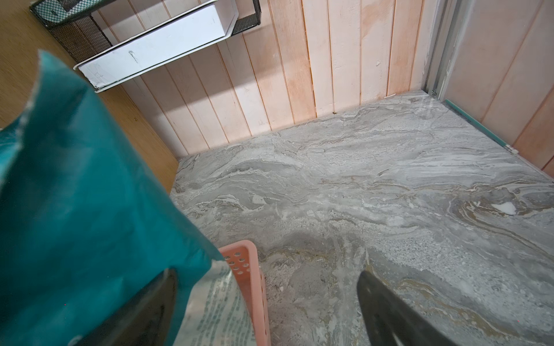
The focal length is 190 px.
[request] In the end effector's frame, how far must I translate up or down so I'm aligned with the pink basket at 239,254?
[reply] 5.0 in down
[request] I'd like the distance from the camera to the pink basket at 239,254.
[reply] 10.5 in
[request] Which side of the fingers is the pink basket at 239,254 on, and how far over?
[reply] 1.5 in left
